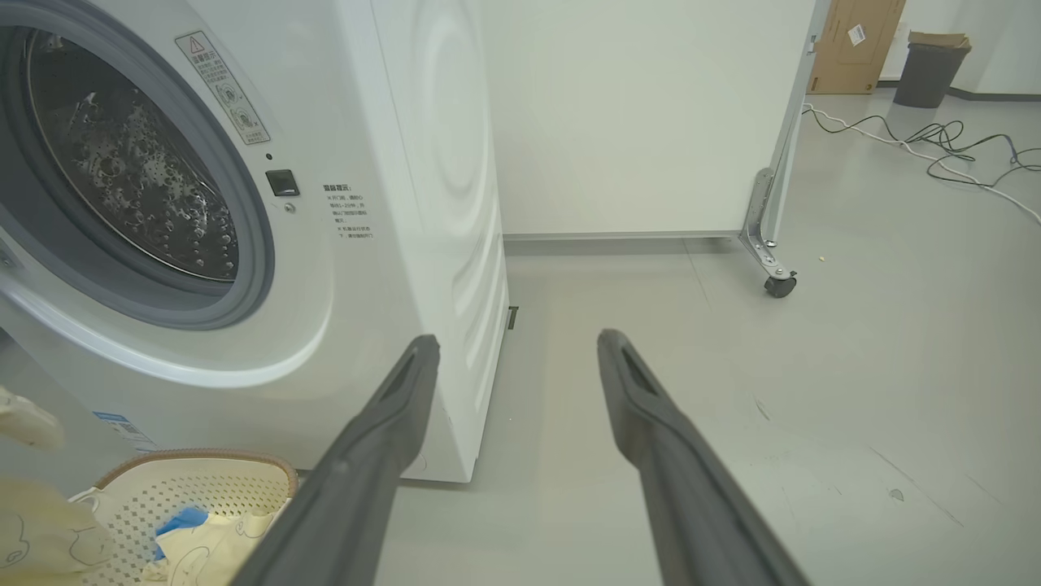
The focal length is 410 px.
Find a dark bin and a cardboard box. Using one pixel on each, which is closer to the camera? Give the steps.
Dark bin: pixel (932, 69), depth ≈ 190.5 cm
Cardboard box: pixel (854, 40), depth ≈ 212.9 cm
Comparison: 190.5 < 212.9
Closer to the camera: dark bin
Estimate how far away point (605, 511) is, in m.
0.552
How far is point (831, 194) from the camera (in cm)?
126.4
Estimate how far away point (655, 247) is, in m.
1.087
